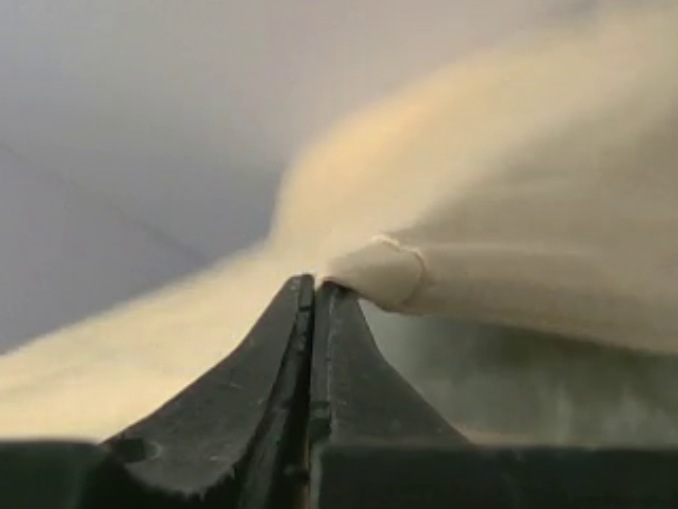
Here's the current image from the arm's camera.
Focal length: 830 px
Q1. What's the distance from my viewpoint to the spot at pixel (265, 383)?
A. 0.10 metres
B. 0.42 metres
C. 0.05 metres
D. 0.20 metres
A1. A

Q2. Of the two, the spot at pixel (457, 501) and the spot at pixel (138, 53), which is closest to the camera?
A. the spot at pixel (457, 501)
B. the spot at pixel (138, 53)
A2. A

Q3. Which is the more distant of the spot at pixel (85, 11) and the spot at pixel (170, 161)?
A. the spot at pixel (170, 161)
B. the spot at pixel (85, 11)
A3. A

Q4. The spot at pixel (85, 11) from the spot at pixel (60, 28), distance?
A. 0.04 metres
B. 0.08 metres
A4. A

Q5. distance camera the spot at pixel (96, 258)
A. 1.01 metres
B. 0.49 metres
C. 0.11 metres
D. 0.23 metres
A5. A

